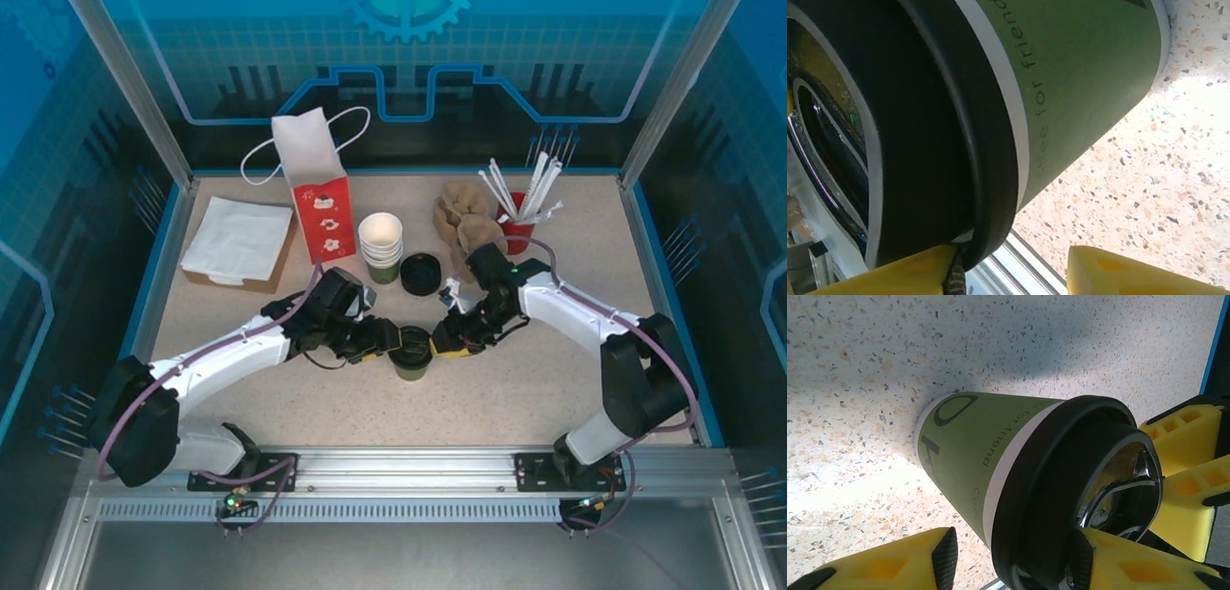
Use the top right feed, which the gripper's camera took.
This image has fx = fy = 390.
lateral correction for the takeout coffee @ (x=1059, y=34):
right
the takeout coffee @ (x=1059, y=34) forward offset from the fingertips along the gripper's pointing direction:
2.5 centimeters
